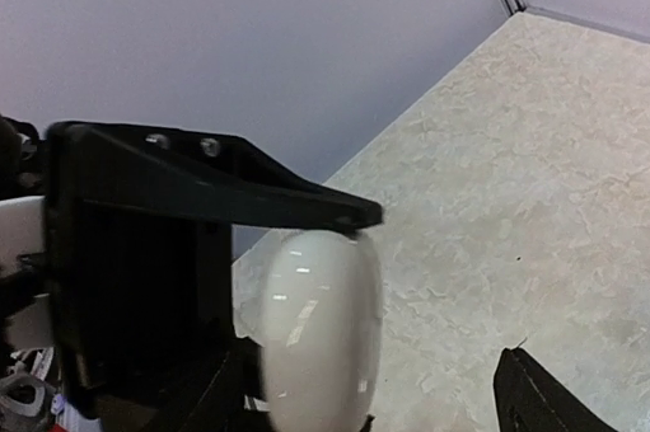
<question>Give the horizontal offset in the image from the fingertips to the white charging case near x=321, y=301. (in m) Roughly is fine.</question>
<answer>left by 0.01m</answer>
<question>Before grasping, in my camera's picture, do I need to go up or down to point straight at the white charging case?
A) up
B) down</question>
<answer>A</answer>
